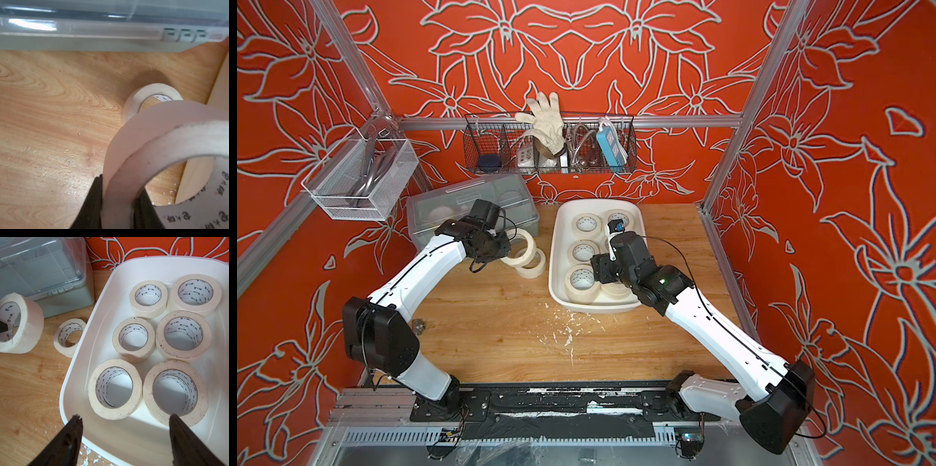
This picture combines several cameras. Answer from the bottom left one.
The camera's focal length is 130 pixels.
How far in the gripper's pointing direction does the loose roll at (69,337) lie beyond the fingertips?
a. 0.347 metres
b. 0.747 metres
a

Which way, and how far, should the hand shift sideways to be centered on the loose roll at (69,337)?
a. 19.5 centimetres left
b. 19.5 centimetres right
a

